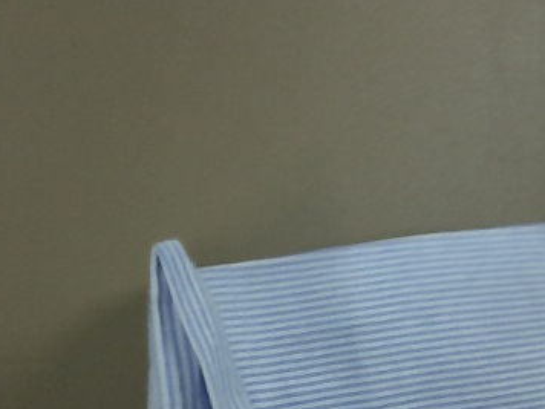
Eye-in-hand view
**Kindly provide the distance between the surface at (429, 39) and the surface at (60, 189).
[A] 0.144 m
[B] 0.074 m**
[A] 0.144 m

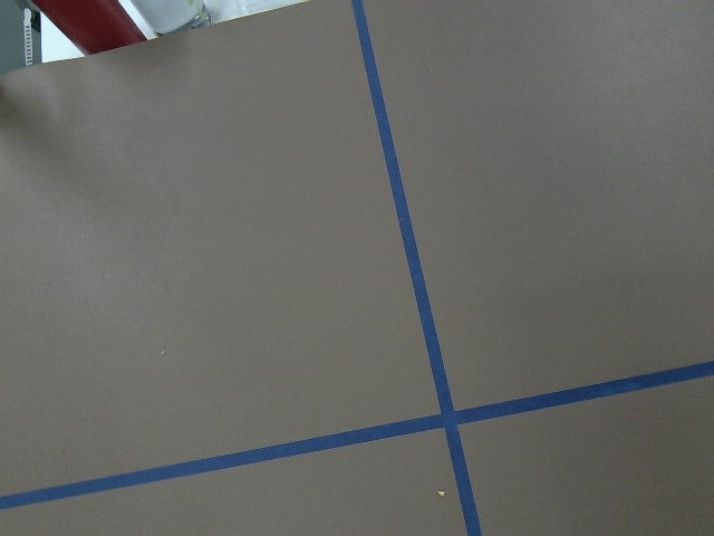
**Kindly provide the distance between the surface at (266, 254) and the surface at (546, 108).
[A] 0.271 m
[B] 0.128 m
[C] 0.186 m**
[A] 0.271 m

